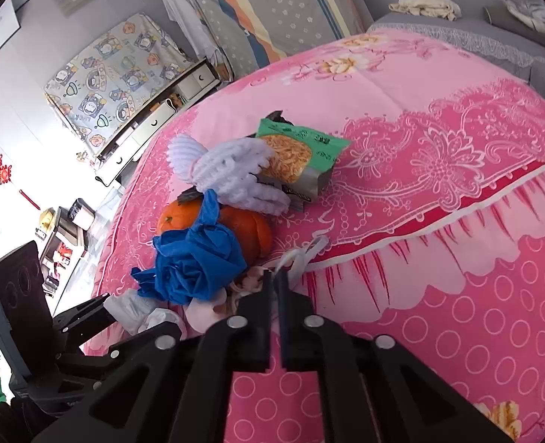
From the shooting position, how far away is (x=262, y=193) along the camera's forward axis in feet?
0.451

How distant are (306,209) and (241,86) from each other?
1.239ft

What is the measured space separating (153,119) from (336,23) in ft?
6.766

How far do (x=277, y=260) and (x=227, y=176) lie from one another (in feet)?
0.221

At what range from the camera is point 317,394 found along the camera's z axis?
0.094 metres

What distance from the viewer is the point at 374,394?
0.169 ft

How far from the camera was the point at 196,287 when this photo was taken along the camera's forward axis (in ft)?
0.388

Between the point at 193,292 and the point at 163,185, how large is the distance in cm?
23.4

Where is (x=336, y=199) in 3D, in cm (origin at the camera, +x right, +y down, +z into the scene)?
(4.8, -1.6, 16.7)

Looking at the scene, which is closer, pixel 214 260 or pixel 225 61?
pixel 214 260

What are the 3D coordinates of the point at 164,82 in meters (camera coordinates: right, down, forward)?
(-1.275, -1.622, 2.135)

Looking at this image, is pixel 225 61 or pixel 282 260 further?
pixel 225 61

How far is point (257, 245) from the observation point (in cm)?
15.5

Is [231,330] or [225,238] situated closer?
[231,330]

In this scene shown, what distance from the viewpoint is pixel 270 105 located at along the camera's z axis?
302mm

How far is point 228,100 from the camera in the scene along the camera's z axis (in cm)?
39.5

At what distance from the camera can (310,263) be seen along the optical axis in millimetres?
147

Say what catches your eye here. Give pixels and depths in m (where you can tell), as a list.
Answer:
- foam net (233, 176)
- thin white plastic scrap (300, 255): 0.144 m
- blue glove (195, 262): 0.115 m
- green snack packet (300, 153): 0.144 m
